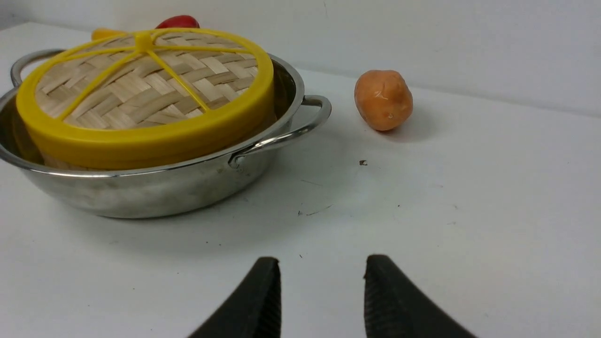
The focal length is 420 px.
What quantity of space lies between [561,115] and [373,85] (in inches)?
8.79

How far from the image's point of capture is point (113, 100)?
1.020 feet

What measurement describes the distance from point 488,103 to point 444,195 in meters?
0.187

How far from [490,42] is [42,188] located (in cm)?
44.8

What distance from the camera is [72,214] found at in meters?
0.350

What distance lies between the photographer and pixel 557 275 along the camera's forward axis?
0.979 ft

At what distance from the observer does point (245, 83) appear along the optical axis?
338mm

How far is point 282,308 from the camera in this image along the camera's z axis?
27.8 centimetres

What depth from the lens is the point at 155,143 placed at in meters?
0.283

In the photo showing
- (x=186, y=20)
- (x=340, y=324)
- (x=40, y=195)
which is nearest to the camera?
(x=340, y=324)

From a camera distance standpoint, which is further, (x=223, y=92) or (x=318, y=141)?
(x=318, y=141)

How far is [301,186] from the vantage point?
0.377 meters

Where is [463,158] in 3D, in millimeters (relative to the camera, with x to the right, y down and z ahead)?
(156, -18, 409)

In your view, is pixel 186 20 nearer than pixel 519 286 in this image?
No

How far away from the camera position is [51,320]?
0.891ft

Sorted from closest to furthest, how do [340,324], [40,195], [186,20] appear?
1. [340,324]
2. [40,195]
3. [186,20]

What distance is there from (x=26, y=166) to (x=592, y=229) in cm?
41.1

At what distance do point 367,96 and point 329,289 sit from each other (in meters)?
0.208

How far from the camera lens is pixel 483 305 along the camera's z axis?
0.915ft

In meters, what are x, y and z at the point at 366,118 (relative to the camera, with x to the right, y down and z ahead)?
(0.068, -0.060, 0.436)

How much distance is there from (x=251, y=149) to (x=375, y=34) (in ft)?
0.944

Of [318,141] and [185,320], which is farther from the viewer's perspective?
[318,141]

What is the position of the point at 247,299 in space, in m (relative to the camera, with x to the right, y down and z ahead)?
(-0.011, 0.025, 0.087)
